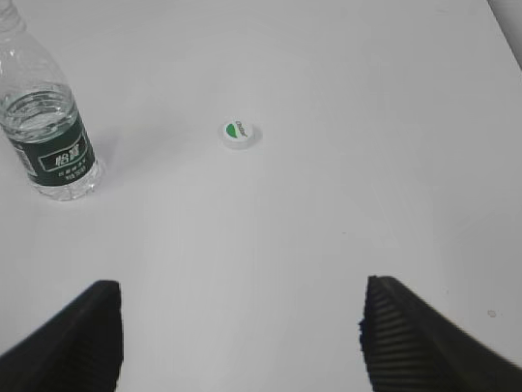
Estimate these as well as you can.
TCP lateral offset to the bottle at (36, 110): left 0.15 metres
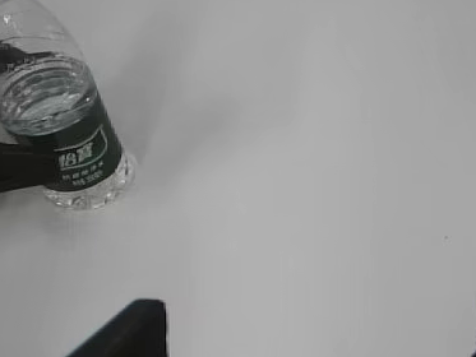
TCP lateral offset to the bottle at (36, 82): left 0.16 metres
